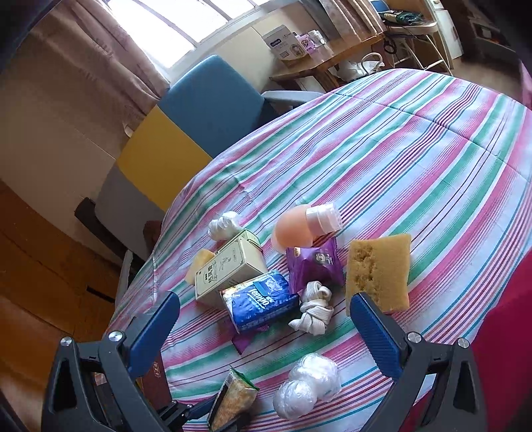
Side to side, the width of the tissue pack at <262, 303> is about 7 cm.
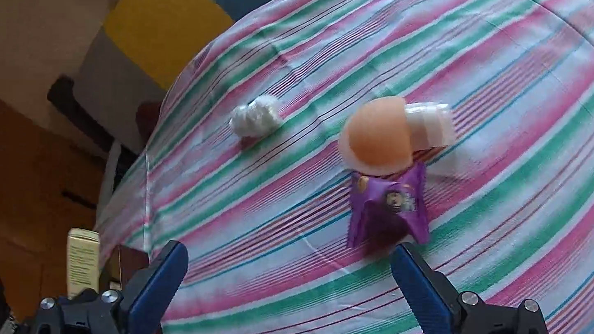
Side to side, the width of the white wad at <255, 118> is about 4 cm.
